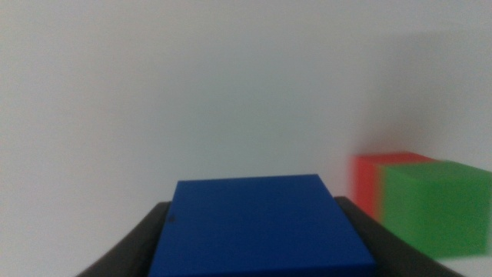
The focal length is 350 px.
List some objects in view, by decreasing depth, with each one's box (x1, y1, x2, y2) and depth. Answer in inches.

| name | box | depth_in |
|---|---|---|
| red cube | [352, 152, 434, 221] | 10.5 |
| green cube | [382, 162, 492, 259] | 8.1 |

